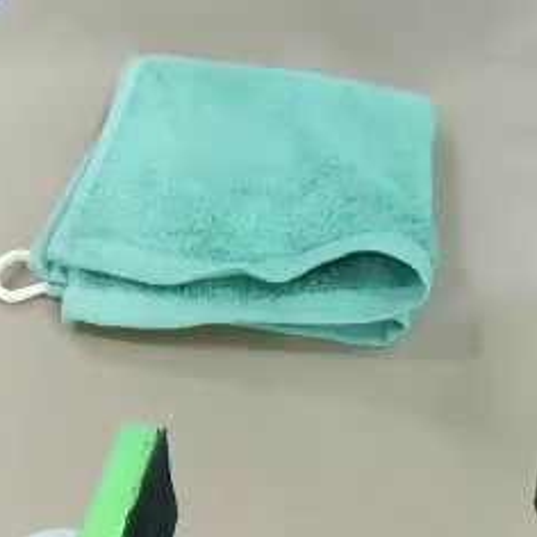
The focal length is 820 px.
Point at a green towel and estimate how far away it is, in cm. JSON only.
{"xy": [253, 196], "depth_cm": 41.6}
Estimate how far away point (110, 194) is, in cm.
40.3
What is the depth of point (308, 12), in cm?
54.5
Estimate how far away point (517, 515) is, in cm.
31.5
